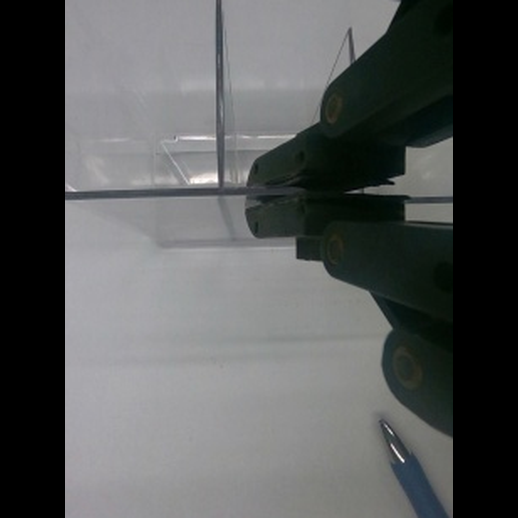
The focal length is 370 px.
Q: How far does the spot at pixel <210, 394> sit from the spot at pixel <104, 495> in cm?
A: About 6.1 centimeters
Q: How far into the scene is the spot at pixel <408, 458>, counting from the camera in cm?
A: About 16.6 centimeters
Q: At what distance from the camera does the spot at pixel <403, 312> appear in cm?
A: About 6.3 centimeters
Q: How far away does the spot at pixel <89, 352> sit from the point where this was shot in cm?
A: About 17.8 centimeters
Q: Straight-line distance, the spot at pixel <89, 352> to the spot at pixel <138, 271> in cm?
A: About 4.4 centimeters
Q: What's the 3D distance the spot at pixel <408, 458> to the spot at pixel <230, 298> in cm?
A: About 10.7 centimeters
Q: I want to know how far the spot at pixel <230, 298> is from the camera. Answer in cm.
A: About 18.6 centimeters
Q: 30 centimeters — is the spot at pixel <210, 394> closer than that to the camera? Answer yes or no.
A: Yes
